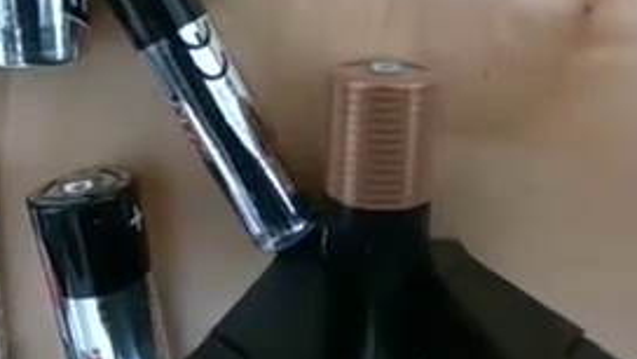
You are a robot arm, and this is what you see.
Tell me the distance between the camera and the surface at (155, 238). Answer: 4.0 inches
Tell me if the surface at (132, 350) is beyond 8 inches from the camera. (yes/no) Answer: No
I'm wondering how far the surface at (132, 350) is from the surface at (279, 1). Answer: 1.9 inches
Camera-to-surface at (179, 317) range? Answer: 4.2 inches
